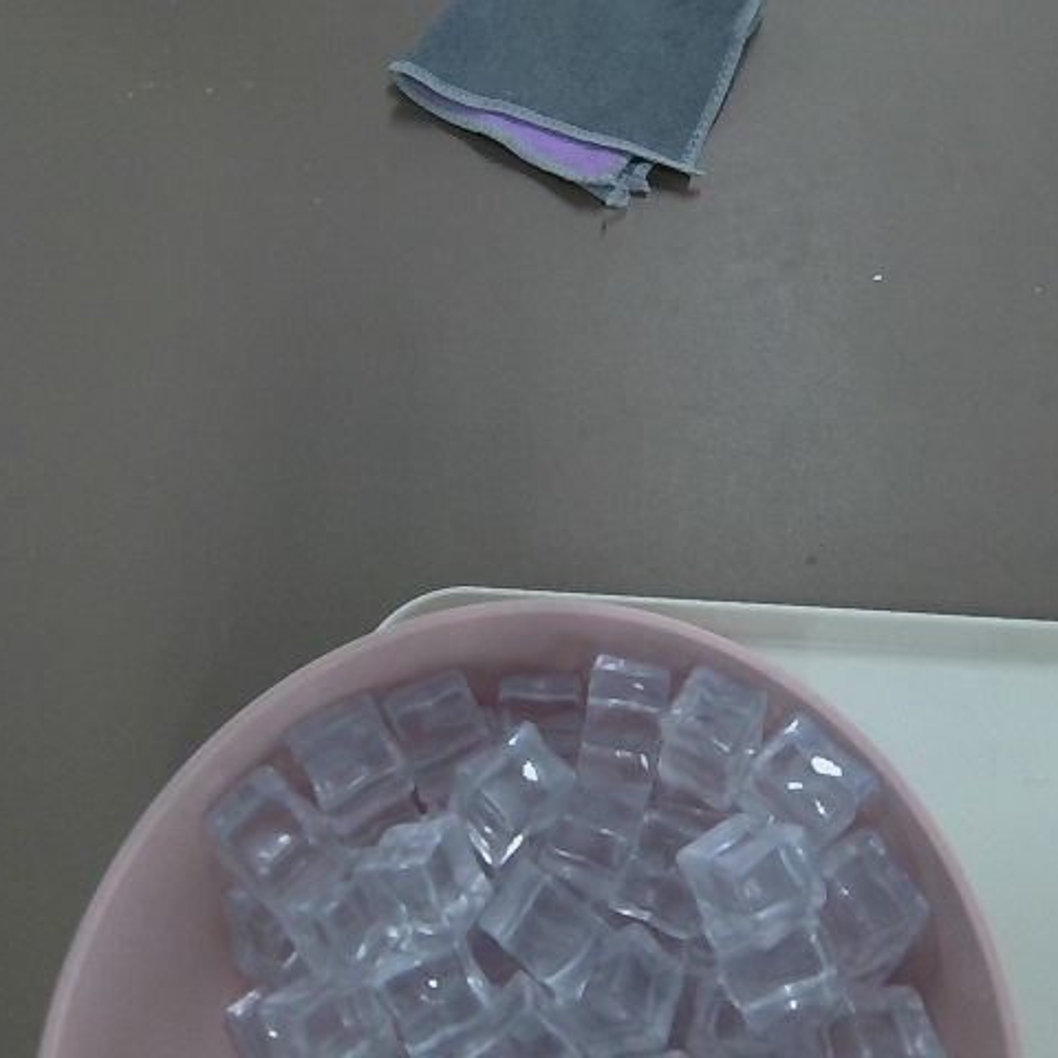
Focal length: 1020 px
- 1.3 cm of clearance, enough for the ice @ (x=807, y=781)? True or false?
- false
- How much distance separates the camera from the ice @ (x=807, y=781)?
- 23.5 cm
